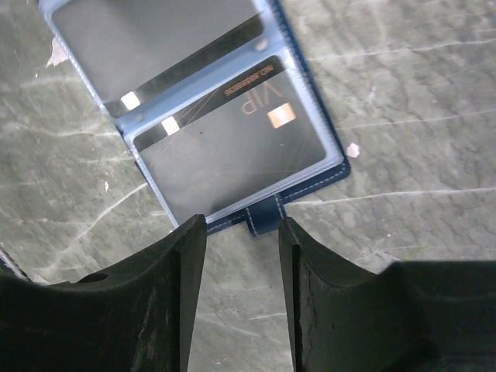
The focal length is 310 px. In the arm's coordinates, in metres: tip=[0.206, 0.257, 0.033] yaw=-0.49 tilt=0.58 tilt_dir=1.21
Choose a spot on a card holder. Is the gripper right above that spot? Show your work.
Card holder: at (214, 104)
Spot straight below the gripper: (249, 209)
Offset right in the image ≈ -0.018 m
Offset up in the image ≈ 0.054 m
Image right, in the arm's axes = (cos(yaw), sin(yaw)) = (cos(-0.49), sin(-0.49)) = (0.882, -0.471)
Image up, in the arm's axes = (-sin(yaw), cos(yaw)) = (0.471, 0.882)
Move = offset right · image right + offset up · image up = -0.018 · (0.882, -0.471) + 0.054 · (0.471, 0.882) = (0.010, 0.056) m
Target = tip + move = (0.206, 0.257) + (0.010, 0.056) = (0.216, 0.313) m
Distance to move = √(0.010² + 0.056²) = 0.057 m
Lined up (within 0.02 m)? 0.057 ≥ 0.02, so no
